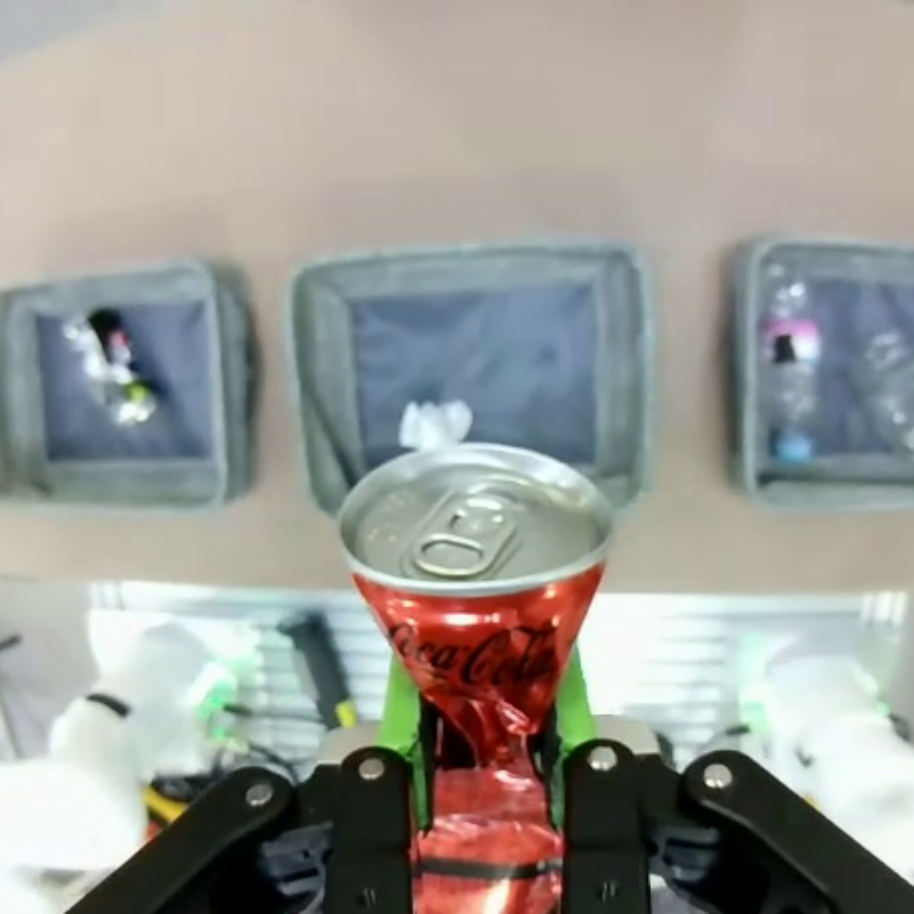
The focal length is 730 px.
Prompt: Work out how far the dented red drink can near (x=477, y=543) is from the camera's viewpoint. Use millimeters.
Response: 120

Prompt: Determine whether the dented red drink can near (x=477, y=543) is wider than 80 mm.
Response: no

